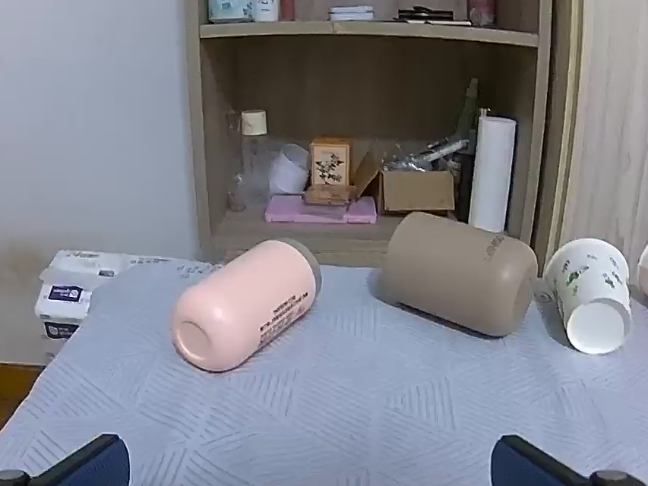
<question>Could you estimate how far the pink cup is from the camera? Tell me briefly.</question>
<answer>Depth: 353 mm.</answer>
<question>how wide the pink cup is? Tell me briefly.</question>
<answer>Roughly 58 mm.</answer>
